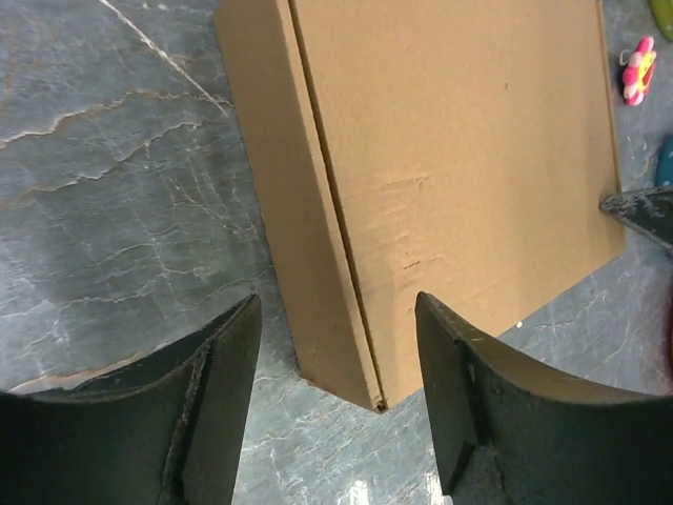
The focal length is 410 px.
How far is the box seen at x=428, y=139 beyond where the jaws currently end, along the gripper axis (m)?
0.076
Is the box left or right of the gripper, and by how much (m)? Positive means right.
+0.040
